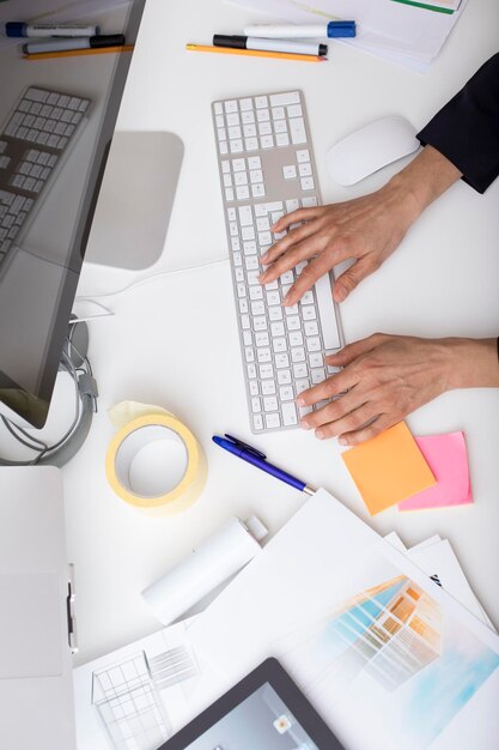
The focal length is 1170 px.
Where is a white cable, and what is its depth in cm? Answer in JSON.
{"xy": [150, 279], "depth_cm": 148.0}
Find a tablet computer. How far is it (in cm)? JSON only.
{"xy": [257, 717], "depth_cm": 127.6}
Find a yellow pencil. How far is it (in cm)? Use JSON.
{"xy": [255, 53], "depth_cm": 158.0}
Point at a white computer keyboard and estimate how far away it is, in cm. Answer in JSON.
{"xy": [250, 216], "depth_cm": 149.6}
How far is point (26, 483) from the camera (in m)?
1.266
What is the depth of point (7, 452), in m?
1.424
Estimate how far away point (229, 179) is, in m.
1.519
